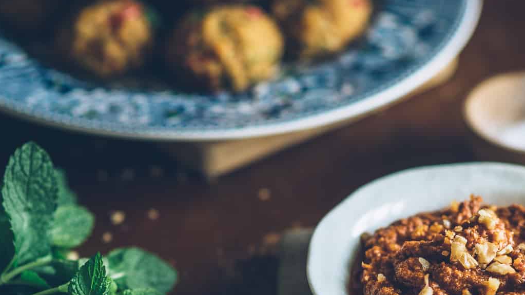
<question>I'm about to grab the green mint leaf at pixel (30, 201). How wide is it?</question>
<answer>18 mm</answer>
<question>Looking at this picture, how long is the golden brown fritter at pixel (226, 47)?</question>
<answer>47 mm</answer>
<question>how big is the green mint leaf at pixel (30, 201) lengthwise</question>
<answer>39 mm</answer>
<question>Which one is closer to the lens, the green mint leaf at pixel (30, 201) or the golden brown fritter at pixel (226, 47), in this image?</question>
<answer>the green mint leaf</answer>
